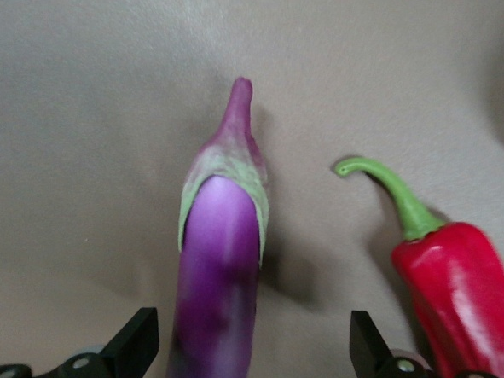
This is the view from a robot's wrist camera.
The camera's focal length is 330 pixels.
For a loop over y counting down from height-1 in top-left-origin pixel coordinates, which is reached first, the red chili pepper seen at x=472, y=316 or the purple eggplant?
a. the purple eggplant
b. the red chili pepper
b. the red chili pepper
With the camera's leftward direction counted as positive, is the sideways correction the gripper needs to line up with the red chili pepper seen at x=472, y=316 positive or negative?
a. positive
b. negative
b. negative
With y measured upward from the image's bottom edge, is the y of the red chili pepper seen at x=472, y=316 less than the y of the purple eggplant?
a. no
b. yes
b. yes
Imagine looking back at the camera from the far side of the scene. Would the purple eggplant be on your left or right compared to the red chili pepper seen at x=472, y=316?
a. left
b. right
b. right
